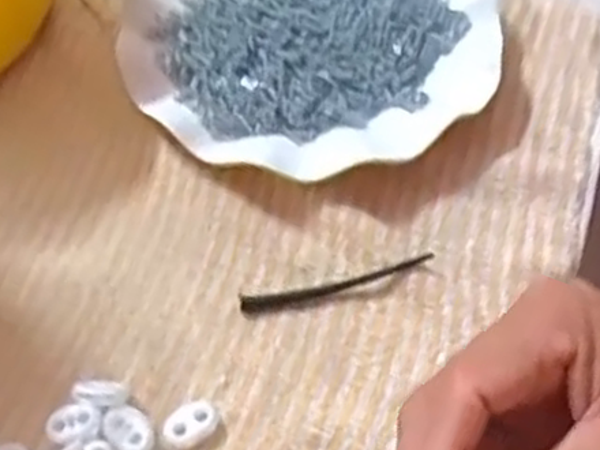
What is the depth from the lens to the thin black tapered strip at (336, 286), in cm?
40.2
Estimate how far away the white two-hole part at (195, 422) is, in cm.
37.3
